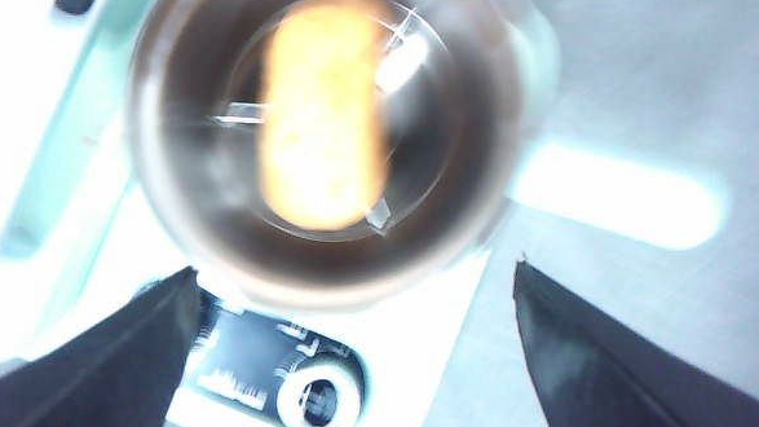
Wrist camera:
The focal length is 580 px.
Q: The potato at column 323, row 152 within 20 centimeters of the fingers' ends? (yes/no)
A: Yes.
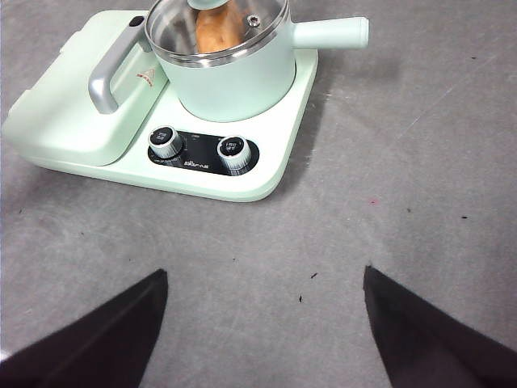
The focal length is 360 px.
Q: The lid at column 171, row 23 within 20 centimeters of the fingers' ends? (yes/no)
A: No.
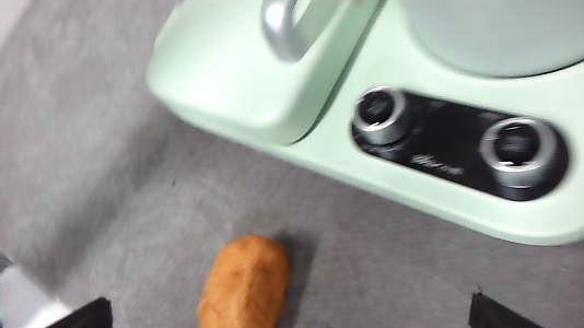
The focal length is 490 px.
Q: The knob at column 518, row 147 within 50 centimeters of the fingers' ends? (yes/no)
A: Yes.
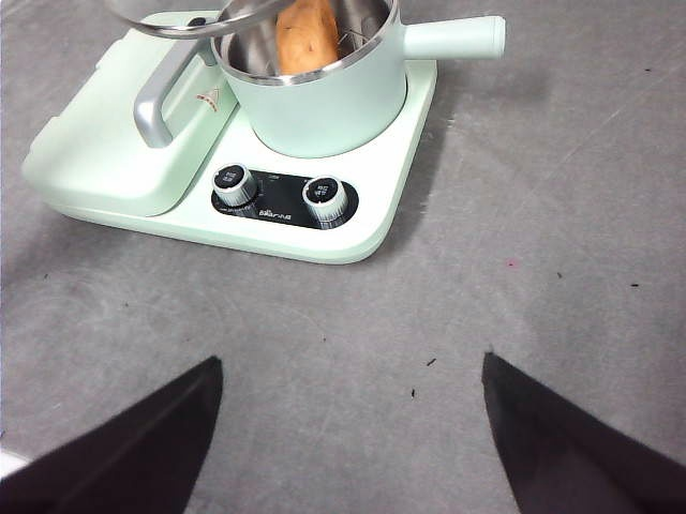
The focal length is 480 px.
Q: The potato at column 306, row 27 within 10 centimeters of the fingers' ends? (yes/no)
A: No.
